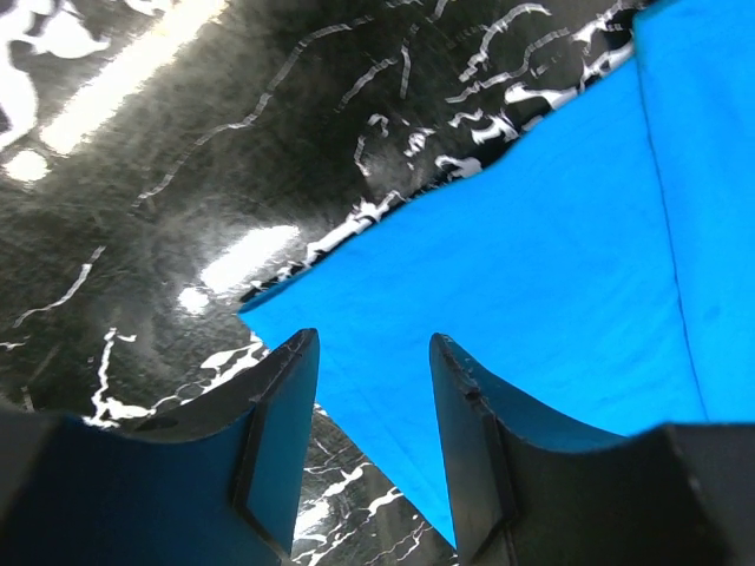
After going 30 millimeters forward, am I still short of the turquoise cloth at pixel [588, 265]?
yes
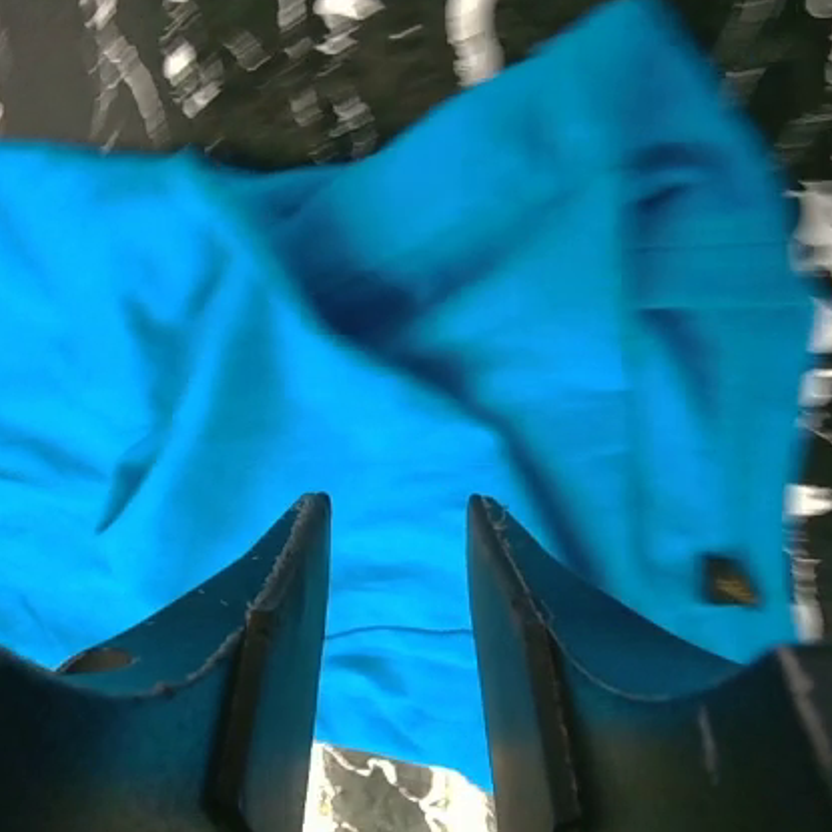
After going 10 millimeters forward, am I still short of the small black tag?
yes
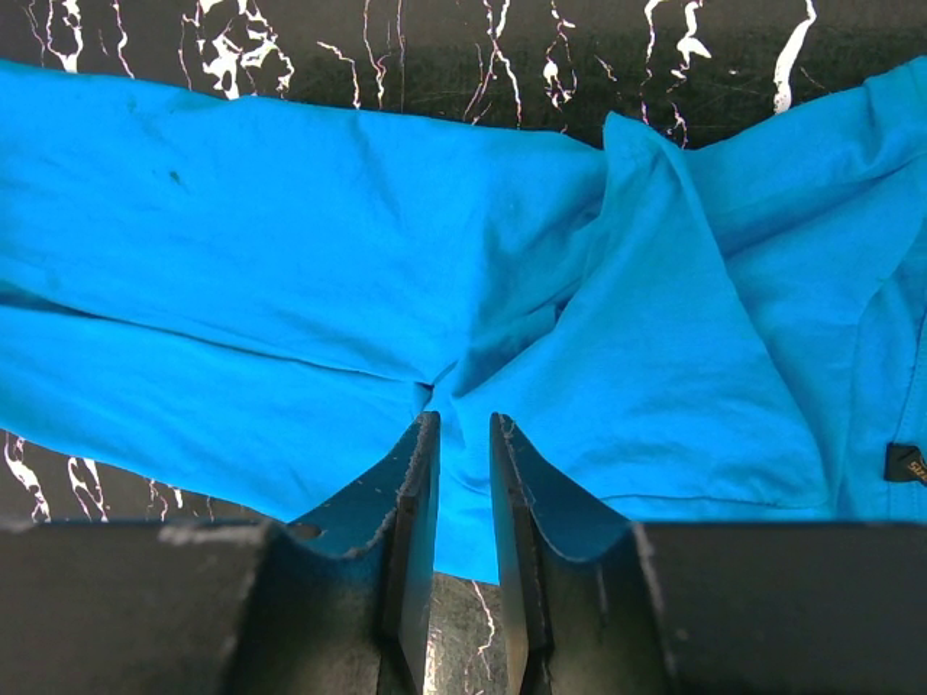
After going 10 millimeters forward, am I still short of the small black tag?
yes
